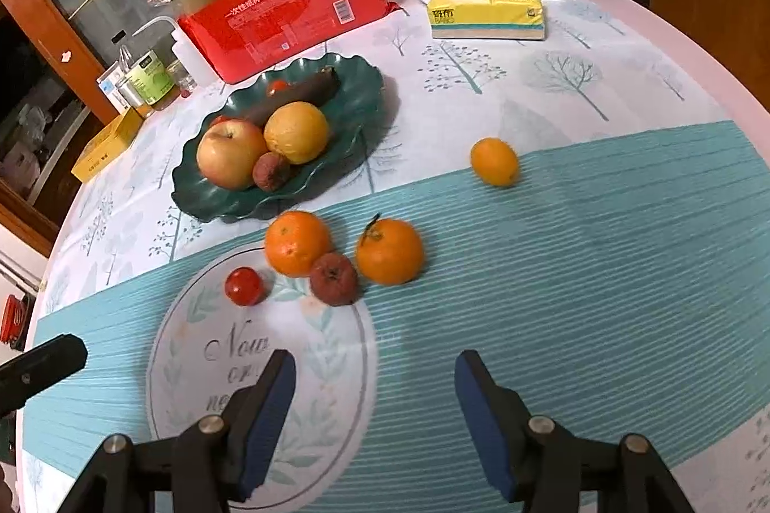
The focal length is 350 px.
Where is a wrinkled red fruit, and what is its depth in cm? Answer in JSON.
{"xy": [334, 277], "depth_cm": 19.9}
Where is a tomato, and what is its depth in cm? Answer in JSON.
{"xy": [245, 286], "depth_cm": 22.4}
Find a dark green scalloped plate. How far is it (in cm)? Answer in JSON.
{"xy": [357, 104], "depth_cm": 30.1}
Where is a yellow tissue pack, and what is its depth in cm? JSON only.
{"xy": [487, 11], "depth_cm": 28.9}
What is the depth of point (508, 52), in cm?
29.8
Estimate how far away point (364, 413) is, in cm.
18.0
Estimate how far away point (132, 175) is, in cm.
43.8
